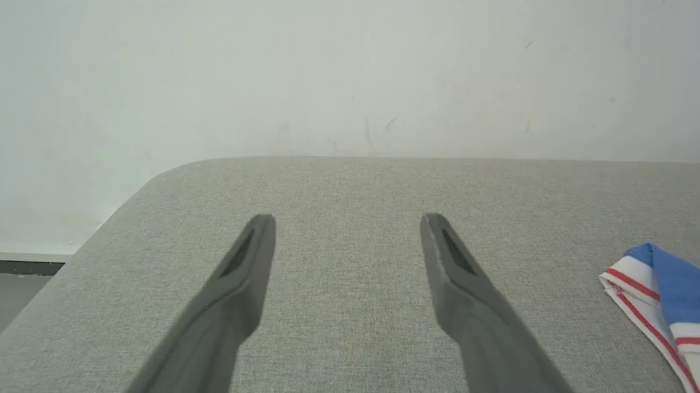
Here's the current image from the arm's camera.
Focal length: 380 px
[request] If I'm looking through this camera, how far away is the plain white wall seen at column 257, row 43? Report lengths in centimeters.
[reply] 56.9 centimeters, roughly.
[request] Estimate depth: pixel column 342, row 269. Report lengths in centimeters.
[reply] Approximately 29.8 centimeters.
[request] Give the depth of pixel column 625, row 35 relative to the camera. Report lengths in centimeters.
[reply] Approximately 51.7 centimeters.
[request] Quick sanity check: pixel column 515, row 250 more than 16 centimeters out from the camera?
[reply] yes
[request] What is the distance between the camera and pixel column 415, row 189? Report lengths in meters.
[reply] It's roughly 0.402 meters from the lens.
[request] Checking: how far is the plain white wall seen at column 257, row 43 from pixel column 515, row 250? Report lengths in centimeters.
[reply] That's roughly 47.4 centimeters.
